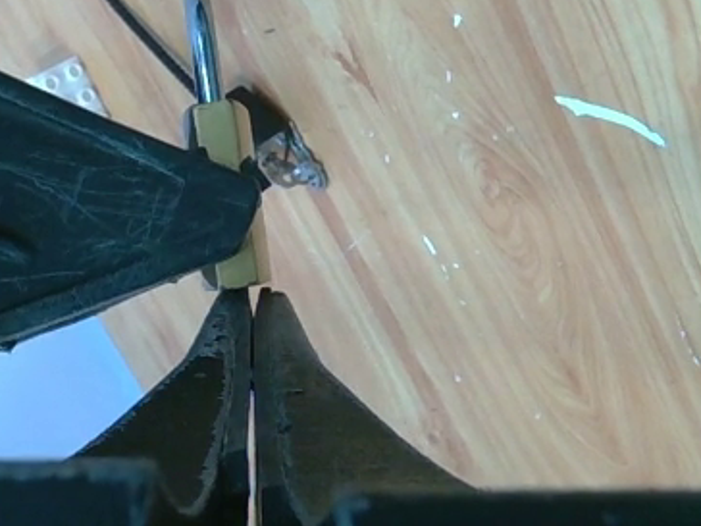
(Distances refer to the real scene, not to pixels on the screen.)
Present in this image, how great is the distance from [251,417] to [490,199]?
0.21 meters

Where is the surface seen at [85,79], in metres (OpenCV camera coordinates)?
(-0.157, -0.108, 0.474)

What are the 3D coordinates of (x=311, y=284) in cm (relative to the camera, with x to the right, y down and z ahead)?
(-2.1, 1.0, 41.9)

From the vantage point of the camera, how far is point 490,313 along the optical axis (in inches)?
12.92

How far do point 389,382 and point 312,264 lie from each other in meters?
0.07

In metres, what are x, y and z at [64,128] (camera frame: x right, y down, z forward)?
(-0.044, -0.021, 0.123)

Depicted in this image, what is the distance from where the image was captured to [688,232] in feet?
0.80

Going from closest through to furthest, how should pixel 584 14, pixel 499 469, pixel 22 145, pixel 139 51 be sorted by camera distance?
pixel 22 145 → pixel 584 14 → pixel 499 469 → pixel 139 51

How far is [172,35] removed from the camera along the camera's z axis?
383 millimetres

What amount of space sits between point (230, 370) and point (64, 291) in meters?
0.04

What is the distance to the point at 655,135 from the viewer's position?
232 millimetres

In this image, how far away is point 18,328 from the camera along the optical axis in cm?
12.1

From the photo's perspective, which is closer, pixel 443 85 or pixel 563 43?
pixel 563 43

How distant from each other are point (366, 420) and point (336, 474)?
0.02m

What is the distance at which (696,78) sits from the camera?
0.704 ft

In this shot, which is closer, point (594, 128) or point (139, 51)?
point (594, 128)

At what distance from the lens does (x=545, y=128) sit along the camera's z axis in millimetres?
257

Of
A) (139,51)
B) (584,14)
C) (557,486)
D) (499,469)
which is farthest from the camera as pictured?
(139,51)

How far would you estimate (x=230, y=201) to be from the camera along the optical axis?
5.03 inches

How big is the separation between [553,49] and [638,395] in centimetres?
12.6

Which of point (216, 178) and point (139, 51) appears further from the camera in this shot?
point (139, 51)

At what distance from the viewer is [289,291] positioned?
44.1 centimetres

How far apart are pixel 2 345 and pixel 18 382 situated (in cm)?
65.3
